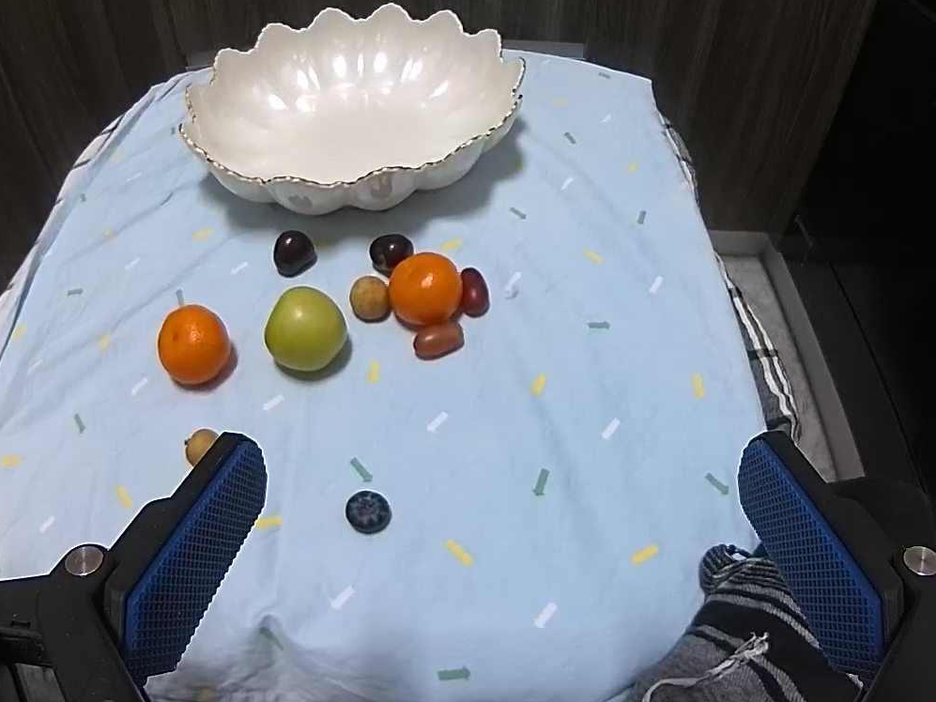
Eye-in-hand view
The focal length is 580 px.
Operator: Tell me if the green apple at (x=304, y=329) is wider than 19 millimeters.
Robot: yes
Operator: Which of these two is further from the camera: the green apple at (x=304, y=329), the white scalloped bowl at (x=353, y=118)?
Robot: the white scalloped bowl
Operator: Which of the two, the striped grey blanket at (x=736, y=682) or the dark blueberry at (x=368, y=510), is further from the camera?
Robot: the dark blueberry
